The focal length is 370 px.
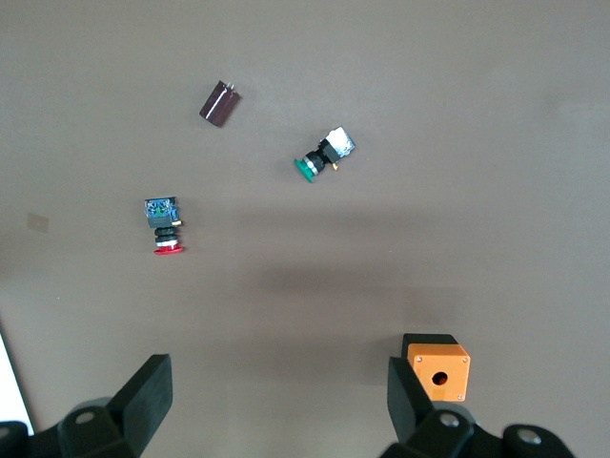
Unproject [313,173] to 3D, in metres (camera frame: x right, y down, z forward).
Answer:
(0.007, -0.075, 0.486)

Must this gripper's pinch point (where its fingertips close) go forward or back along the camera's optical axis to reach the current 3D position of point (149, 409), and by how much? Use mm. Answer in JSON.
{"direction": "back", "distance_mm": 35}

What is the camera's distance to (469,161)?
0.51 metres

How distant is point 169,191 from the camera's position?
0.52 m

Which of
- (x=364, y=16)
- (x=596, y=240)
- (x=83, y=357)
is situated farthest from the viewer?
(x=83, y=357)

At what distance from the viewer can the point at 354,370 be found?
0.57m

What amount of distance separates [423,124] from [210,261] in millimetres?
357

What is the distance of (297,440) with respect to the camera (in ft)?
1.98

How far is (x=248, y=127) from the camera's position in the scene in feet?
1.64

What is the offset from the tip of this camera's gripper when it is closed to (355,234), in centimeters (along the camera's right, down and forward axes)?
(7.9, -5.4, 36.6)

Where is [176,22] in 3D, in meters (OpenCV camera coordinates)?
(-0.168, -0.268, 0.471)

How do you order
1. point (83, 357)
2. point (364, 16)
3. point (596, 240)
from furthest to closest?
point (83, 357)
point (596, 240)
point (364, 16)

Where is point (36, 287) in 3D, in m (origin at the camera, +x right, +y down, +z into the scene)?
(-0.408, 0.086, 0.550)

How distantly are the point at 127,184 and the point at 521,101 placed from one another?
55.2cm

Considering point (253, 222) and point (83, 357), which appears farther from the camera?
point (83, 357)

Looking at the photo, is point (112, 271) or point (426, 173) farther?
point (112, 271)

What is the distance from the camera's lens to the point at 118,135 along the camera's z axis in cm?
50.3

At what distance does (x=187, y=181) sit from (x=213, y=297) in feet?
0.57

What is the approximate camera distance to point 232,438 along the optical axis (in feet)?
1.98

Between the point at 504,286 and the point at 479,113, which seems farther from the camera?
the point at 504,286

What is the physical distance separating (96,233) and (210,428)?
1.177 ft

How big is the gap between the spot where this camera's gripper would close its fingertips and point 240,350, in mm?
434

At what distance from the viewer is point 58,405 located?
0.59m

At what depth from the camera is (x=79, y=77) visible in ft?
1.60

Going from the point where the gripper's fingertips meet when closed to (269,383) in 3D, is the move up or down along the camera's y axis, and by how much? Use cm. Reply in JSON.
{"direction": "down", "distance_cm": 18.1}

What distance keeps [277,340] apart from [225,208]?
8.48 inches

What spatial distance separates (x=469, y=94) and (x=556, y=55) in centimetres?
12.0
